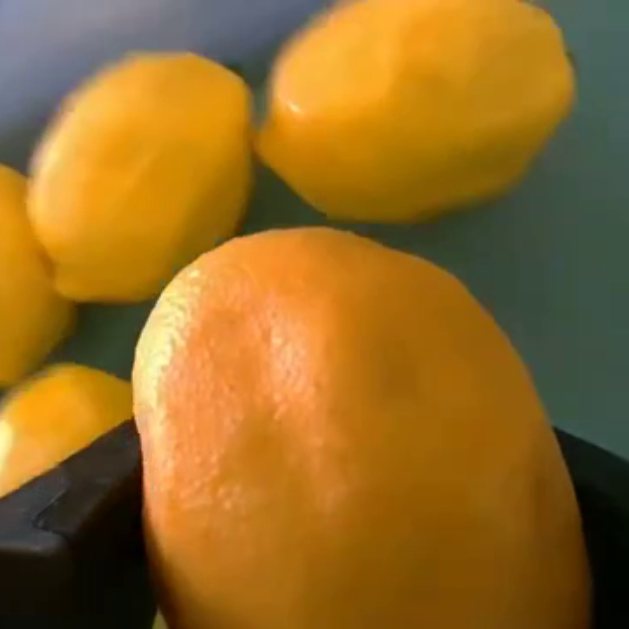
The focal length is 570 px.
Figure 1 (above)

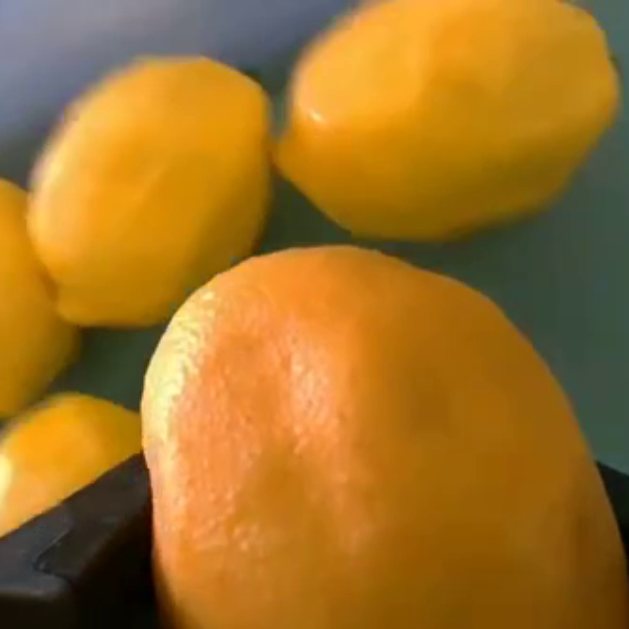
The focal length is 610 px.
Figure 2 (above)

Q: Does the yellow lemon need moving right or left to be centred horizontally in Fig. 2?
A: right
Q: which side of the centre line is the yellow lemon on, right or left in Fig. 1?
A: left
